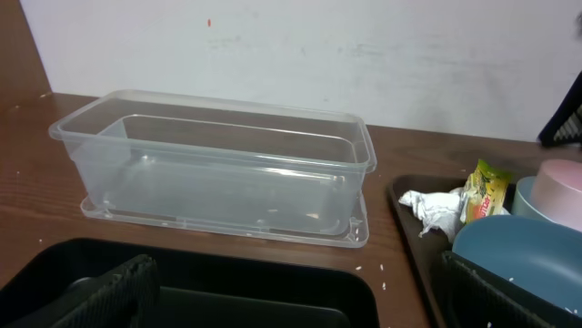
To be in line with the pink cup, the fingertips should slide 27.6 centimeters right.
The separation between the fingertips and the black tray near column 223, row 292 measures 19.2 centimeters.
Along the gripper's pointing direction, the pink cup lies ahead of the fingertips by 19.2 centimeters.
